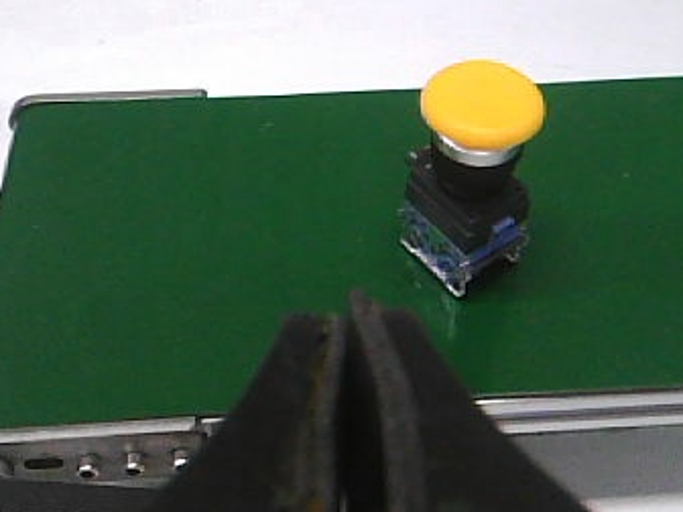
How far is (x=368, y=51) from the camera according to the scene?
538mm

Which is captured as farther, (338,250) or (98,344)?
(338,250)

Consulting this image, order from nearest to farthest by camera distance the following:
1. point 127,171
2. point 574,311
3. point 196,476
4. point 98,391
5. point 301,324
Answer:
point 196,476, point 301,324, point 98,391, point 574,311, point 127,171

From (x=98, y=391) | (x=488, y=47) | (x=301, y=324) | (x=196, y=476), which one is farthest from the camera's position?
(x=488, y=47)

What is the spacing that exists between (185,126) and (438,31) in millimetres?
205

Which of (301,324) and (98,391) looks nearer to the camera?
(301,324)

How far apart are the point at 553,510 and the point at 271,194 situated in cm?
30.6

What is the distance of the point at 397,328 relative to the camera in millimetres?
110

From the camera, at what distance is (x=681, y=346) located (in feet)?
1.105

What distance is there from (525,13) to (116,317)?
1.078ft

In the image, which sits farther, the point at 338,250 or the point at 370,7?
the point at 370,7

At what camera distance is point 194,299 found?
345 mm

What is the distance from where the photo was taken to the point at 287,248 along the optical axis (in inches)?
14.17

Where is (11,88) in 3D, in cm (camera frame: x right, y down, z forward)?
(-17.1, -8.7, 51.2)

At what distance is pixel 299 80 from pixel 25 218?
0.198 meters

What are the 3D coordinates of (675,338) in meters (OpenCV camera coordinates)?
(0.111, 0.027, 0.339)

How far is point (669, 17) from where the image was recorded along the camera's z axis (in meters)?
0.561

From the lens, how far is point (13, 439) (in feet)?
1.018

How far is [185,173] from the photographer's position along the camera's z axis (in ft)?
1.254

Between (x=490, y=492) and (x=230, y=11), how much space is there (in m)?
0.512

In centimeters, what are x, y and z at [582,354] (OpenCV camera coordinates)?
(7.9, 3.2, 33.3)

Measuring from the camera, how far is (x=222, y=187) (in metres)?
0.378
